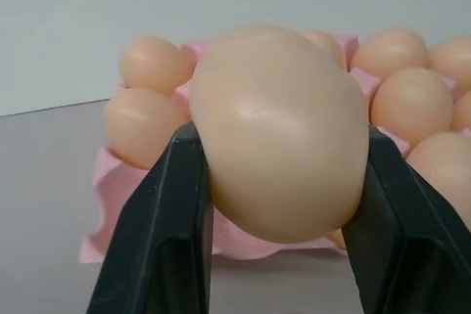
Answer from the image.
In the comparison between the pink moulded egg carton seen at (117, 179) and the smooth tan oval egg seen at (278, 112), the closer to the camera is the smooth tan oval egg.
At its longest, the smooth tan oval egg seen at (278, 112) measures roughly 0.048 m.
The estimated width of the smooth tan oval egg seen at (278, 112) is 0.034 m.
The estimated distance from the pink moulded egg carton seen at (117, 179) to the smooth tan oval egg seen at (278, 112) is 0.125 m.
